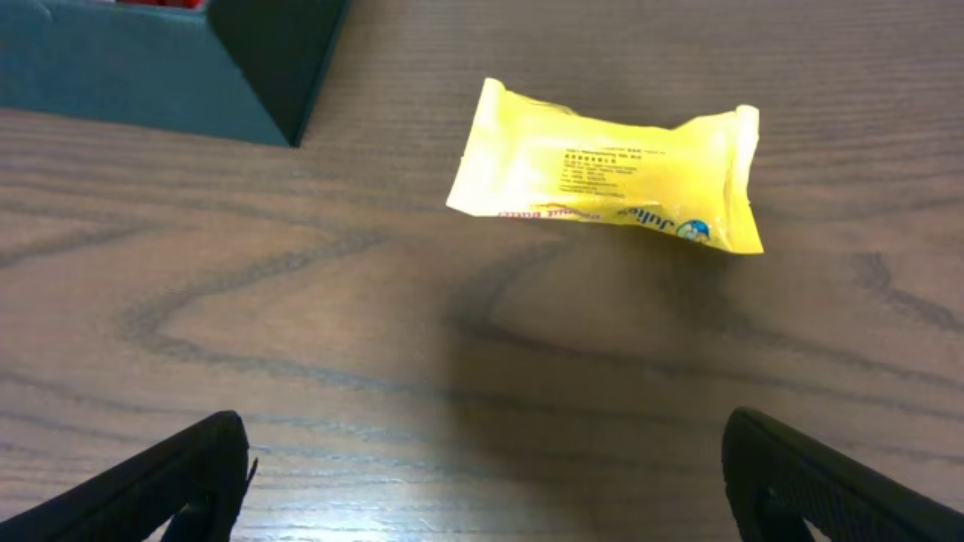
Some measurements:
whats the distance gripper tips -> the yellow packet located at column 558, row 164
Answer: 14 centimetres
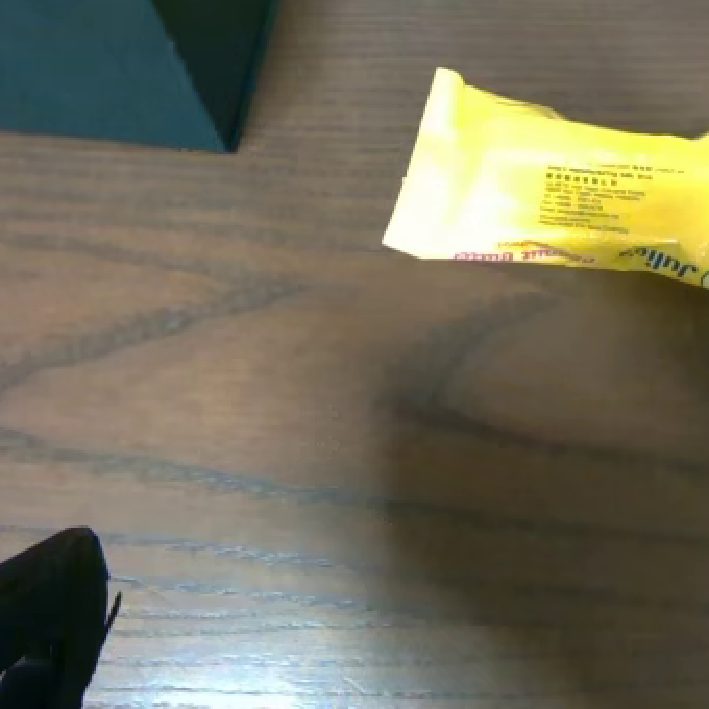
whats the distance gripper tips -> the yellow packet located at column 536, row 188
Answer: 14 centimetres
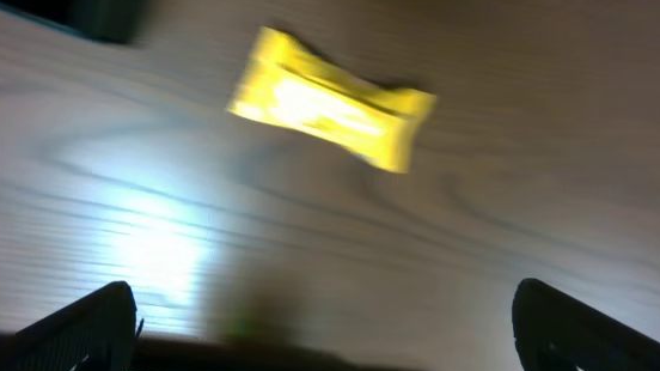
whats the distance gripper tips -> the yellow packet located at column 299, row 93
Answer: 20 centimetres
